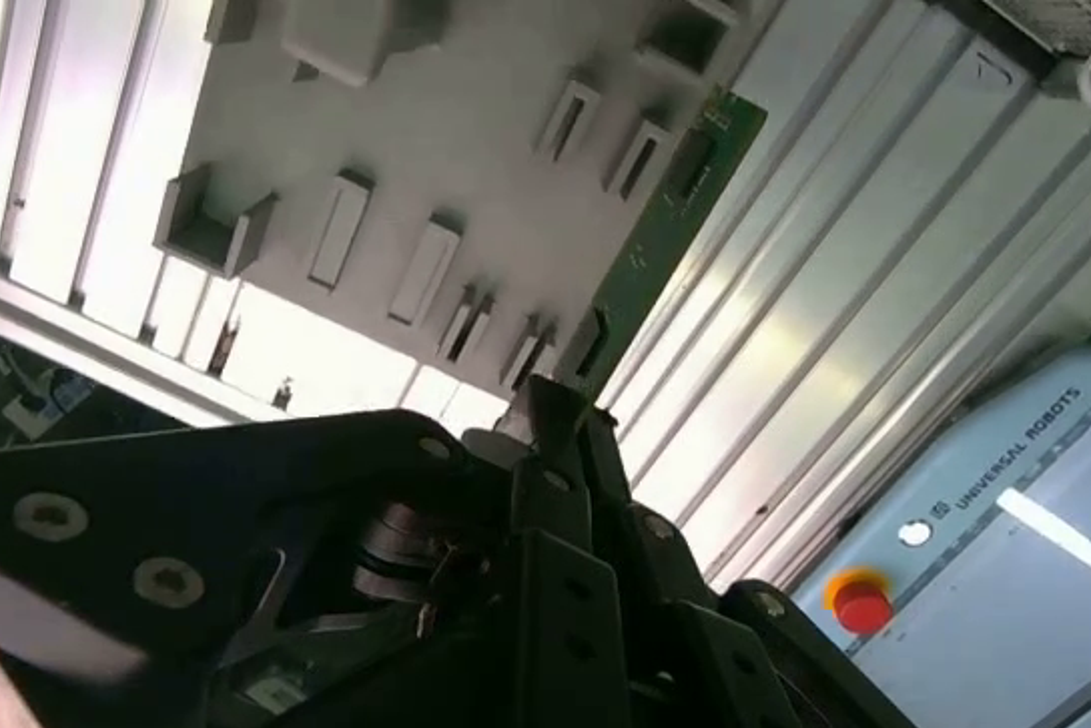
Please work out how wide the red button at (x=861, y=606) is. 2.8 cm
